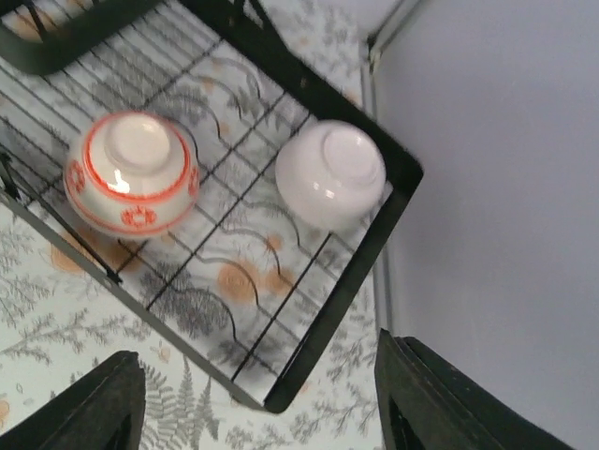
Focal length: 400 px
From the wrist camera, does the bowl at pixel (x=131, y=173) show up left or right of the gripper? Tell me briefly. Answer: Left.
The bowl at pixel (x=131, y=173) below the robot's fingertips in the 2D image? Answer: No.
